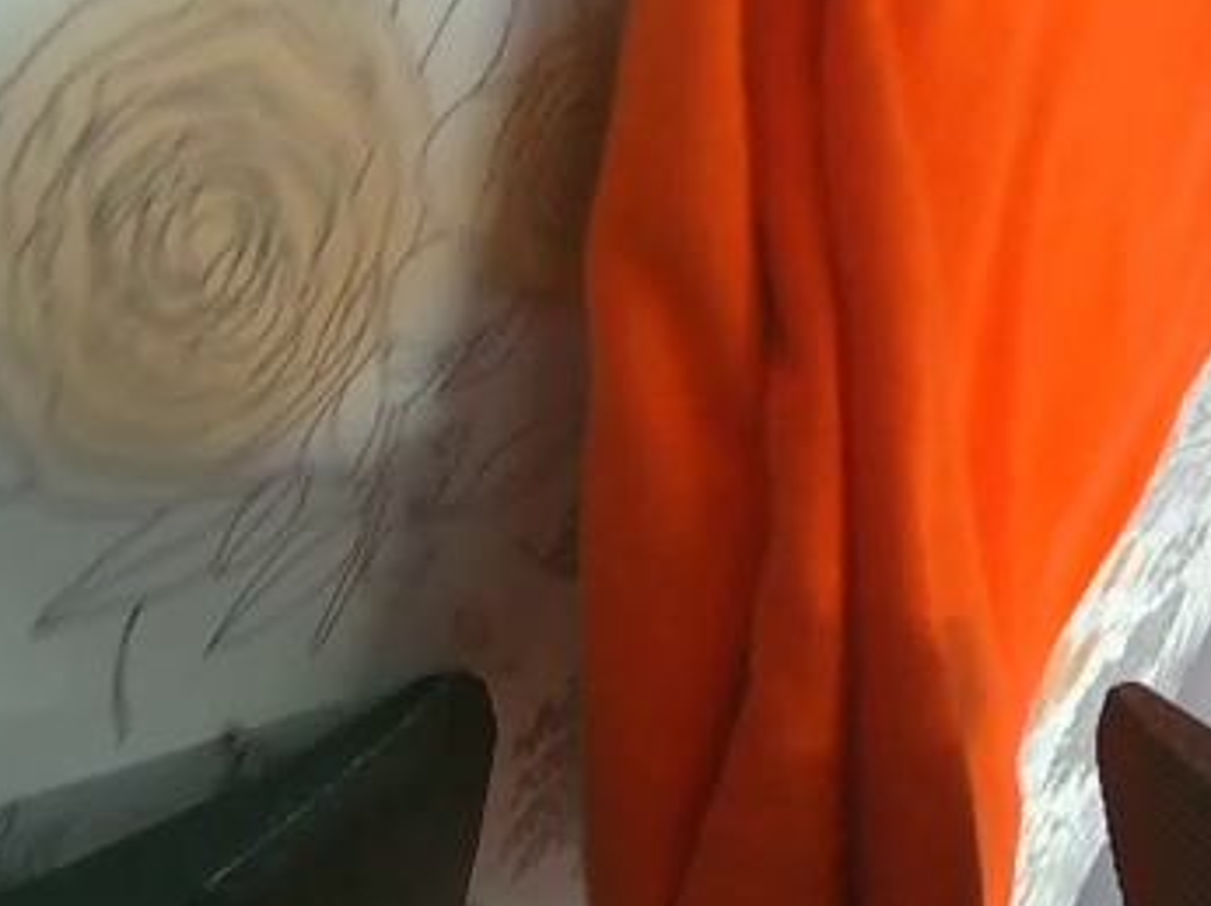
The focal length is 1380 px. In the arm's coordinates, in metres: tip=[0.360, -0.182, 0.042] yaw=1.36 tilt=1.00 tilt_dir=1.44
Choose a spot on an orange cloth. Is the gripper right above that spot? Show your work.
Orange cloth: pixel (995, 40)
Spot straight below the gripper: (559, 592)
Offset right in the picture ≈ 0.042 m
Offset up in the picture ≈ 0.059 m
Picture right, in the arm's axes = (cos(yaw), sin(yaw)) = (cos(1.36), sin(1.36)) = (0.209, 0.978)
Picture up, in the arm's axes = (-sin(yaw), cos(yaw)) = (-0.978, 0.209)
Move = offset right · picture right + offset up · picture up = 0.042 · (0.209, 0.978) + 0.059 · (-0.978, 0.209) = (-0.049, 0.053) m
Target = tip + move = (0.360, -0.182) + (-0.049, 0.053) = (0.311, -0.129) m
Length of the move = √((-0.049)² + 0.053²) = 0.072 m
Lined up (within 0.02 m)? 0.072 ≥ 0.02, so no
